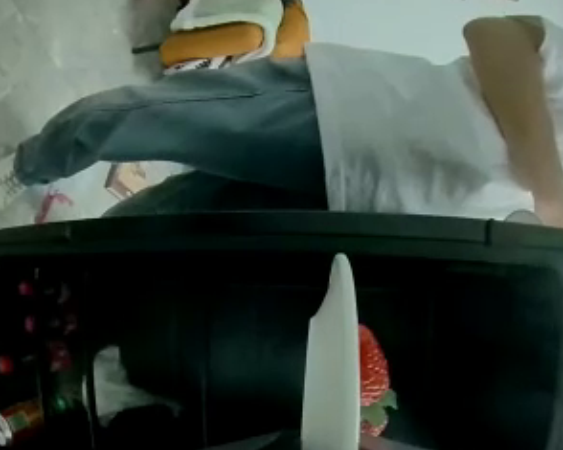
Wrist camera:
[request] I want the depth gap: how far behind the surface at (493, 320) is the surface at (98, 64)? Roughly is fine. Reply in plain English.
[reply] 0.71 meters, approximately.
[request] What's the distance to the surface at (272, 230) from the camera position? Roughly is fine. Reply in plain English.
[reply] Roughly 0.23 meters.
[request] Give the depth of the surface at (395, 240) relative to the camera. Roughly is fine. Reply in plain English.
[reply] The camera is 0.21 meters from the surface at (395, 240).
[request] Estimate how far from the lens the surface at (435, 165) is. Roughly is fine. Reply in plain English.
[reply] It's roughly 0.35 meters from the lens.
